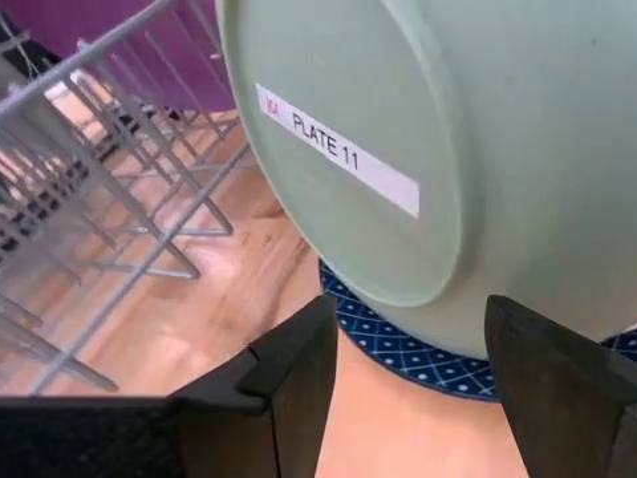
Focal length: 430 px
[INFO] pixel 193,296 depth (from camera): 313 mm
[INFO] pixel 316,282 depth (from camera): 268 mm
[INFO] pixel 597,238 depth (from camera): 97 mm
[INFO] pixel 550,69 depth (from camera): 83 mm
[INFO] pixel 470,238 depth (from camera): 109 mm
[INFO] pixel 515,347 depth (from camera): 81 mm
